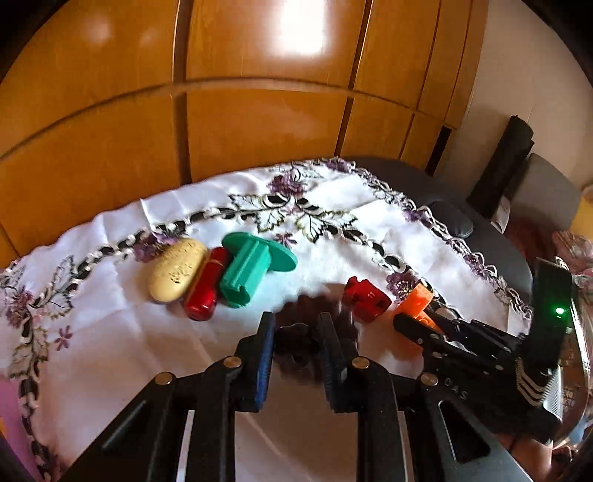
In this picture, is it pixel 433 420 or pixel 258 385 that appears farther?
pixel 258 385

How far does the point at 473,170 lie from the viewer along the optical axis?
1011mm

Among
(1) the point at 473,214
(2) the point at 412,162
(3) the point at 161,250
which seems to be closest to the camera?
(3) the point at 161,250

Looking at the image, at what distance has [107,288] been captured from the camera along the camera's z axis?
6.64 inches

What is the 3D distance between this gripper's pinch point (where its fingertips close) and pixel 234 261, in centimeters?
8.1

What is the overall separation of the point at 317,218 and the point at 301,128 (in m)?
0.265

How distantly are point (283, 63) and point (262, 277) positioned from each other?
38.6cm

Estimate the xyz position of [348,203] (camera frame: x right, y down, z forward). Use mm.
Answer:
(84, -87, 340)

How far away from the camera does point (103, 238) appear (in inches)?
8.33

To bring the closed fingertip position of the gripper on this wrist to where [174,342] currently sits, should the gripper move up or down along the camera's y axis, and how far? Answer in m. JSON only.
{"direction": "down", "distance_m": 0.031}

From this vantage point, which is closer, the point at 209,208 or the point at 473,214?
the point at 209,208

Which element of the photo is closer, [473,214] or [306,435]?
[306,435]

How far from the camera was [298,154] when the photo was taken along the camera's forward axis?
48.1 cm

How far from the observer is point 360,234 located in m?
0.291

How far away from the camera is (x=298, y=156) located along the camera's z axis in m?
0.482

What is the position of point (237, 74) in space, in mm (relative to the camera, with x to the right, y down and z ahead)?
(-94, -305, 274)

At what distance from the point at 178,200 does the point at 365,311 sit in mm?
278

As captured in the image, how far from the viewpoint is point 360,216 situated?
32.0cm

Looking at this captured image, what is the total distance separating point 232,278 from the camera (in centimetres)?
17.3

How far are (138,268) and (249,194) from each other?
18.1 centimetres

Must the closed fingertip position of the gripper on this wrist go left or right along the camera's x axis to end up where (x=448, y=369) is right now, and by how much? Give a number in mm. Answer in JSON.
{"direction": "right", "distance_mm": 99}

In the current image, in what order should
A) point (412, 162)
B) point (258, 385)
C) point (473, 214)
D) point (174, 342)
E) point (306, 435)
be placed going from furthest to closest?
point (412, 162)
point (473, 214)
point (174, 342)
point (306, 435)
point (258, 385)

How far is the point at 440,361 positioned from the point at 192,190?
35.8 centimetres

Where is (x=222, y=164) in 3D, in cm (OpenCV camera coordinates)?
(-13.6, -17.7, 38.6)

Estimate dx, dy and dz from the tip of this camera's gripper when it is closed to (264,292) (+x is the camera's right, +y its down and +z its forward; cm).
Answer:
(-2.8, -0.4, 7.7)

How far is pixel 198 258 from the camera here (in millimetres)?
198

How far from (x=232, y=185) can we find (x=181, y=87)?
0.188 metres
